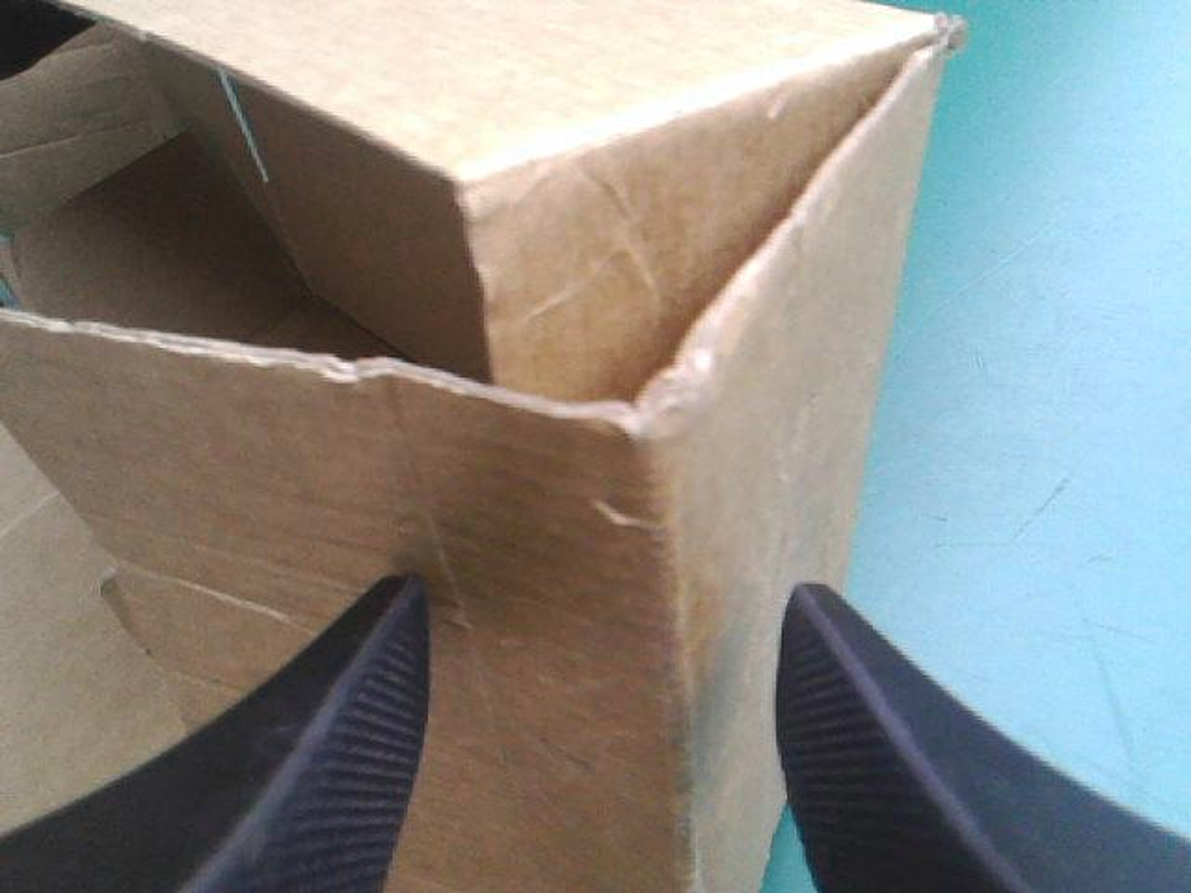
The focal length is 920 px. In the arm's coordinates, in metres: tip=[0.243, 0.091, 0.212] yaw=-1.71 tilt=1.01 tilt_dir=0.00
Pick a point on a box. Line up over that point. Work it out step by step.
Box: at (254, 464)
Going straight down, the gripper lands at: (603, 644)
Offset right in the image ≈ -0.043 m
Offset up in the image ≈ 0.019 m
Image right, in the arm's axes = (cos(yaw), sin(yaw)) = (cos(-1.71), sin(-1.71)) = (-0.139, -0.990)
Image up, in the arm's axes = (-sin(yaw), cos(yaw)) = (0.990, -0.139)
Move = offset right × image right + offset up × image up = -0.043 × (-0.139, -0.990) + 0.019 × (0.990, -0.139) = (0.025, 0.040) m
Target = tip + move = (0.243, 0.091) + (0.025, 0.040) = (0.268, 0.131) m
Distance to move = √(0.025² + 0.040²) = 0.047 m
Lined up to begin with (within 0.02 m)? 0.047 ≥ 0.02, so no
